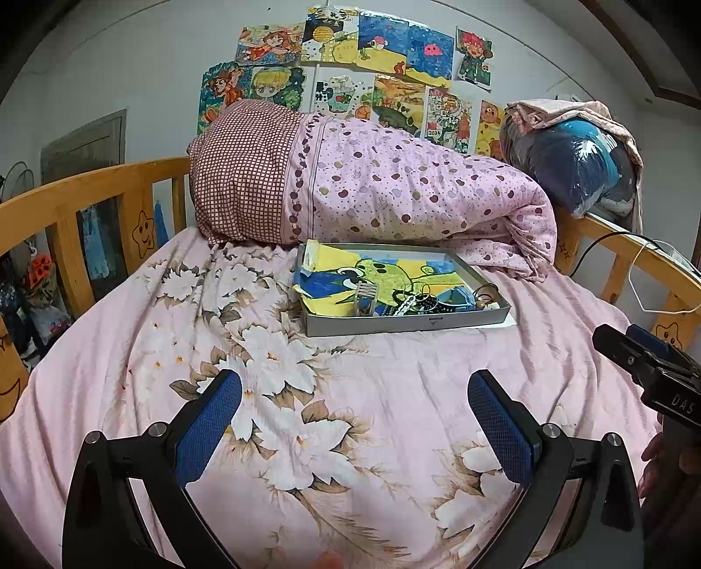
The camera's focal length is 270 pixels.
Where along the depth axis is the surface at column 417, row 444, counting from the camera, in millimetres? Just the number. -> 218
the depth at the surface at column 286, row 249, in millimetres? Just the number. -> 593
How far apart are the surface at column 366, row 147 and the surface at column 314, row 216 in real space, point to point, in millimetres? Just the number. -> 214
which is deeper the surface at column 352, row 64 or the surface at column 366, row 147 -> surface at column 352, row 64
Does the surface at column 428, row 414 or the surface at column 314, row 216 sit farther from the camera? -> surface at column 314, row 216
